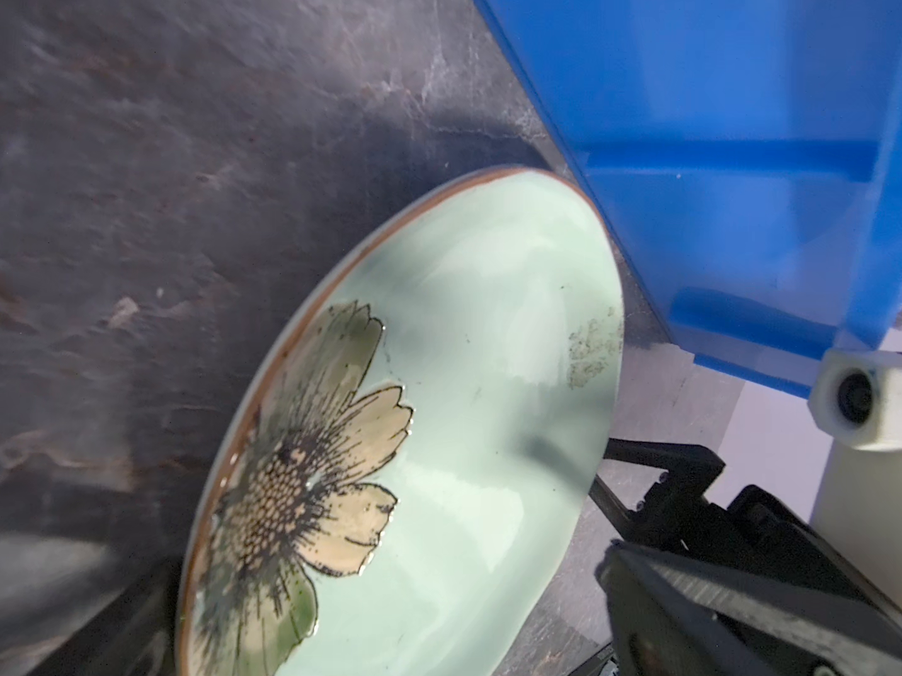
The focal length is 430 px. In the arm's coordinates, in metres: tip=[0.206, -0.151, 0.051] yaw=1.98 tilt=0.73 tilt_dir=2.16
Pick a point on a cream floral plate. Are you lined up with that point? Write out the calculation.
Cream floral plate: at (413, 445)
Where the gripper would land if it went straight down: (311, 511)
Gap right in the image: about 0.040 m
Gap up in the image: about 0.001 m
Image right, in the arm's axes = (cos(yaw), sin(yaw)) = (cos(1.98), sin(1.98)) = (-0.398, 0.917)
Image up, in the arm's axes = (-sin(yaw), cos(yaw)) = (-0.917, -0.398)
Move = gap right * image right + gap up * image up = 0.040 * (-0.398, 0.917) + 0.001 * (-0.917, -0.398) = (-0.017, 0.036) m
Goal = tip + move = (0.206, -0.151) + (-0.017, 0.036) = (0.189, -0.115) m
Length of the move = sqrt((-0.017)^2 + 0.036^2) = 0.040 m
Lined up (within 0.02 m)? 0.040 >= 0.02, so no
